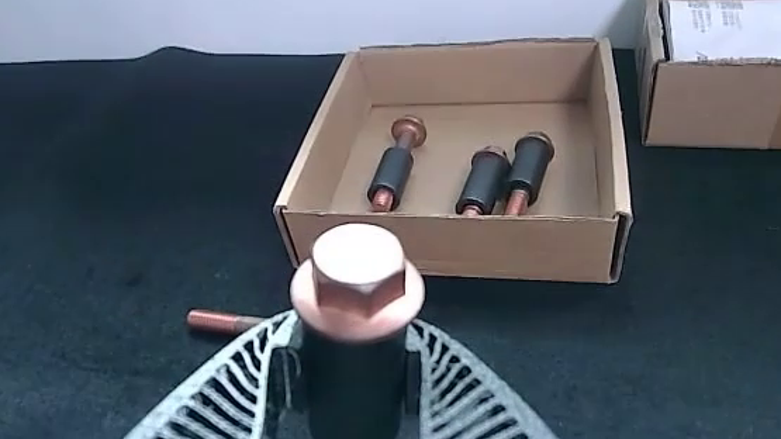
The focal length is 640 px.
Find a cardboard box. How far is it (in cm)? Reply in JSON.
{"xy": [479, 94], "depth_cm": 39.9}
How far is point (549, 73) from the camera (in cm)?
38.3
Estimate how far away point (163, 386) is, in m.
0.283
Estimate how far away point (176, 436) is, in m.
0.092
